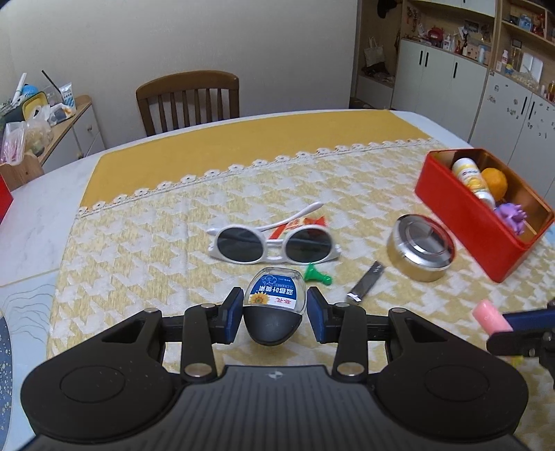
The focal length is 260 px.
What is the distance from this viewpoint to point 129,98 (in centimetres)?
87.1

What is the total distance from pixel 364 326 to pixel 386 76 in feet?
10.120

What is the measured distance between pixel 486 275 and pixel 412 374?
0.889ft

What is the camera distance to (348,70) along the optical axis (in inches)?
45.55

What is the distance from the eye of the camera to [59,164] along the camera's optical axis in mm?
496

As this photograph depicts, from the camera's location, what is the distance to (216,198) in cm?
31.3

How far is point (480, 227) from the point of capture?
0.735 feet

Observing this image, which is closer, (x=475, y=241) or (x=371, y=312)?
(x=371, y=312)

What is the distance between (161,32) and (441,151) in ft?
3.477

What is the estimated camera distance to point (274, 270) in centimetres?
16.4

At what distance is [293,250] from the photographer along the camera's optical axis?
0.234 m

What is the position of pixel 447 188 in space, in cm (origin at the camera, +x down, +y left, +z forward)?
(-5.2, -21.0, 26.4)

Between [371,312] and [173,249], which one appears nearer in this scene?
[371,312]

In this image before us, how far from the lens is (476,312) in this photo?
13.3 cm

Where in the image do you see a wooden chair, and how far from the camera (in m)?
[188,80], 0.857 m

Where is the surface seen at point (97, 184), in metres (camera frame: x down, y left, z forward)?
(-0.078, 0.290, 0.350)

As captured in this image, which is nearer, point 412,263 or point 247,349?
point 247,349

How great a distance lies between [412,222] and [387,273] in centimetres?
6.3
